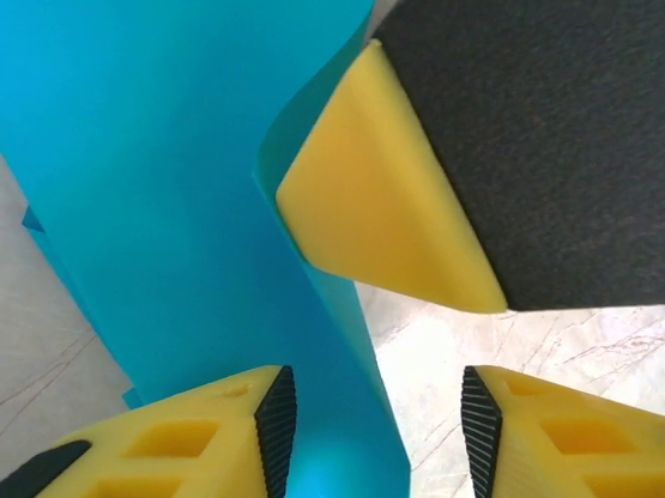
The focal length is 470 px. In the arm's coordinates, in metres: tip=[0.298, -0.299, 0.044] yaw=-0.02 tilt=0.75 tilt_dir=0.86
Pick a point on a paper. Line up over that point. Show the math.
Paper: pixel (177, 163)
Where the gripper would land: (333, 370)
Error right in the picture ≈ -0.035 m
Error up in the picture ≈ 0.046 m
Picture right, in the arm's axes = (cos(yaw), sin(yaw)) = (cos(-0.02), sin(-0.02)) = (1.000, -0.020)
Picture up, in the arm's axes = (-sin(yaw), cos(yaw)) = (0.020, 1.000)
Move = error right * picture right + error up * picture up = -0.035 * (1.000, -0.020) + 0.046 * (0.020, 1.000) = (-0.034, 0.047) m
New position = tip + move = (0.298, -0.299) + (-0.034, 0.047) = (0.264, -0.252) m
Length of the move = sqrt((-0.034)^2 + 0.047^2) = 0.058 m
Lined up before the move (within 0.02 m)? 0.058 >= 0.02, so no
